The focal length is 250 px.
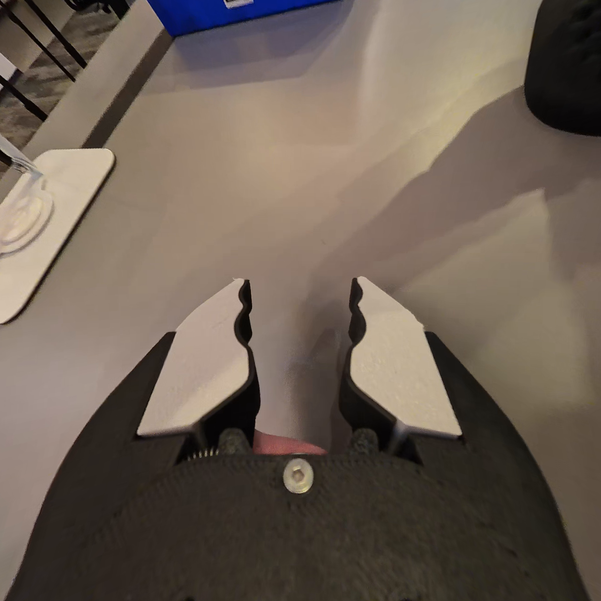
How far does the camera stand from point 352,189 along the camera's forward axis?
19.4 cm

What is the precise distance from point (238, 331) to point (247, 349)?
0.036ft

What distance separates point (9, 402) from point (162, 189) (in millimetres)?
229

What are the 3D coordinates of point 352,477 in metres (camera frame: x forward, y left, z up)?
(0.049, -0.010, -0.034)

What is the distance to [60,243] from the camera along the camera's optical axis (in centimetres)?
26.6

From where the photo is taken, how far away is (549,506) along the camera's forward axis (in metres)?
0.048

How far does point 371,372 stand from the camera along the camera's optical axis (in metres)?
0.075

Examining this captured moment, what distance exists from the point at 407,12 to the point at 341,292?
0.303 meters

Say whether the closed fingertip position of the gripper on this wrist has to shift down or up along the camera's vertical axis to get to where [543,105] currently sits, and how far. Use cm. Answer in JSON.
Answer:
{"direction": "up", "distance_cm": 11.8}

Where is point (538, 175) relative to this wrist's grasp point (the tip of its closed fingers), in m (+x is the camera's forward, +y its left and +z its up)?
(0.017, -0.150, 0.069)

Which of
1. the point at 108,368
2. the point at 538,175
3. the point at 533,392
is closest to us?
the point at 533,392

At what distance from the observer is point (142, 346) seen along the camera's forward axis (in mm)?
196

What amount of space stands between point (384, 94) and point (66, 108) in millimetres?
486

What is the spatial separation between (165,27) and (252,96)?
0.797 feet

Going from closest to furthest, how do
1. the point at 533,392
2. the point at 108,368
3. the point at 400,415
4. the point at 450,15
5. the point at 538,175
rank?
the point at 400,415
the point at 533,392
the point at 538,175
the point at 108,368
the point at 450,15

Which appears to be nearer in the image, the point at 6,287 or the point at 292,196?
the point at 292,196

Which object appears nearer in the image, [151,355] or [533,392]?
[151,355]

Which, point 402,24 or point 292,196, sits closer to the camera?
point 292,196

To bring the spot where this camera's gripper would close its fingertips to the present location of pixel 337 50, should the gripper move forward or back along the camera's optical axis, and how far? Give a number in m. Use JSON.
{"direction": "forward", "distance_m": 0.117}

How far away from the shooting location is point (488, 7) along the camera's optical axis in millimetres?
222

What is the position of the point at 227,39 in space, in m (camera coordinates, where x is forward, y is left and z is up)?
(0.331, 0.096, 0.343)

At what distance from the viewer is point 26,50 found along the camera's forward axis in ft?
11.001

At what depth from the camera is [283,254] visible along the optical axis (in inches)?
7.52

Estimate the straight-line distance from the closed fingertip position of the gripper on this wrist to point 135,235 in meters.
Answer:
0.198

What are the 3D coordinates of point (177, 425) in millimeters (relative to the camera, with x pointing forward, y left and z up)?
(61, 30, -30)

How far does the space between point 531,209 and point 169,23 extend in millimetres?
509

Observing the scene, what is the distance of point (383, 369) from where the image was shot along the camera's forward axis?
75mm
